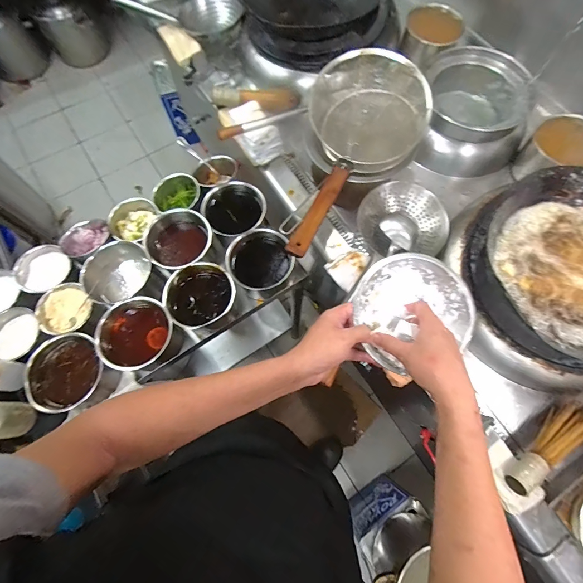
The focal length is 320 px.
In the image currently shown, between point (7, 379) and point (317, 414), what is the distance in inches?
43.48

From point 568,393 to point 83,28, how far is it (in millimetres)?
2888

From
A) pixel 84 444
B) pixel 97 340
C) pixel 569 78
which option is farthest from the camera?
pixel 569 78

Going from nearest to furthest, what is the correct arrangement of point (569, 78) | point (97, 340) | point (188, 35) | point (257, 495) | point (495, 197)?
point (257, 495)
point (97, 340)
point (495, 197)
point (569, 78)
point (188, 35)

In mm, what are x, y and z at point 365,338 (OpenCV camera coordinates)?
(99, 62, 428)

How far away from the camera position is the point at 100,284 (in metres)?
0.764

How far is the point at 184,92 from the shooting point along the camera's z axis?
145.7cm

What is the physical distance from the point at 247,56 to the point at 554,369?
1.278 meters

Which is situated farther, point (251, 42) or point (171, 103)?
point (171, 103)

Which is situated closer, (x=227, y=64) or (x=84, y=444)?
(x=84, y=444)

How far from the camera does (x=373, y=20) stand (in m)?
1.014

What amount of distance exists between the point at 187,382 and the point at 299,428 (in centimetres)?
114.4

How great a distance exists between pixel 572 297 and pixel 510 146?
52.3cm

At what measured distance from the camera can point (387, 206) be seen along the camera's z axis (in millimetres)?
879

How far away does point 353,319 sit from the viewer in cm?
45.6

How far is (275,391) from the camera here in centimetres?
39.6

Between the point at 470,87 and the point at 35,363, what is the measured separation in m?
1.330

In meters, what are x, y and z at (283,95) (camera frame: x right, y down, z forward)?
(-0.025, -0.603, 0.984)

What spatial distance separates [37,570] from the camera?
17.6cm

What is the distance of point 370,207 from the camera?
860 millimetres

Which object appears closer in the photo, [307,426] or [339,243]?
[339,243]

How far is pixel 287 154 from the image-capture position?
100.1cm

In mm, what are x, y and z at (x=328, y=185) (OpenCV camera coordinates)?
(83, -239, 719)
